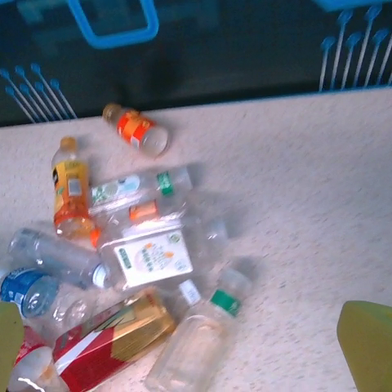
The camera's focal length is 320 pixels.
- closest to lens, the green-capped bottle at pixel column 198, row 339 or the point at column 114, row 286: the green-capped bottle at pixel column 198, row 339
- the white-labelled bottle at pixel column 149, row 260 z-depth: 402 millimeters
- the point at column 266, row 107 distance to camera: 589 millimeters
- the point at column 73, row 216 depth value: 464 millimeters
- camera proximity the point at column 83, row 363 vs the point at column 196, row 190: the point at column 83, row 363
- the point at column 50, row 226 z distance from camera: 539 millimeters
